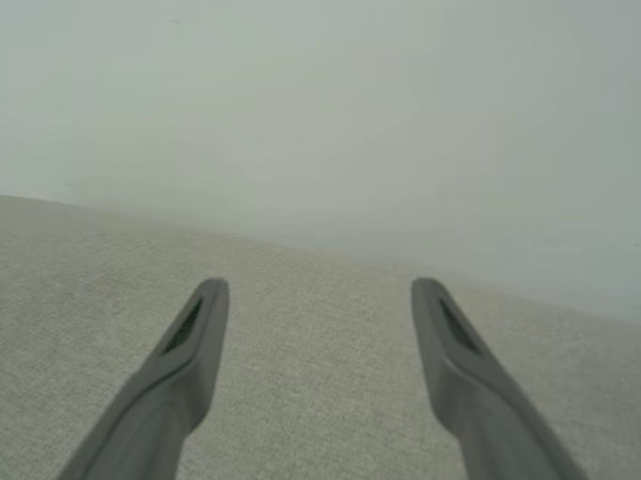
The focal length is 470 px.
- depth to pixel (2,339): 0.27 m
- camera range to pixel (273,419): 0.21 m
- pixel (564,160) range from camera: 0.42 m
